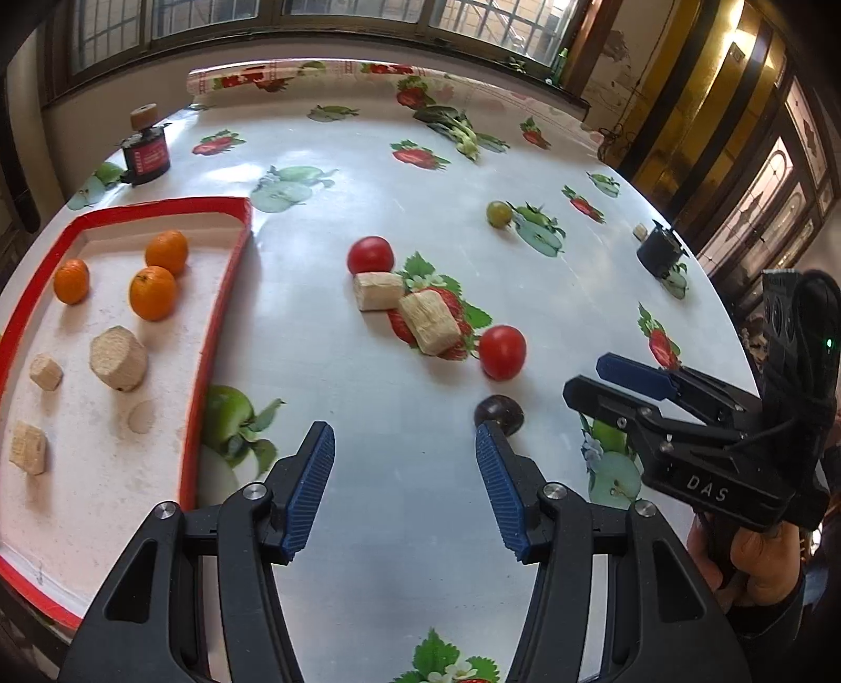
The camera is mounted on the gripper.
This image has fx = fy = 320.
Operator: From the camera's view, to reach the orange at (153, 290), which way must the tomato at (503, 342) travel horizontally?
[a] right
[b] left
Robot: b
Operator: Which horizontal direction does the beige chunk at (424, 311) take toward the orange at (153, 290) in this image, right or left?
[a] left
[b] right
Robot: a
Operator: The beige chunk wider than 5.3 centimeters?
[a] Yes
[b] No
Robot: b
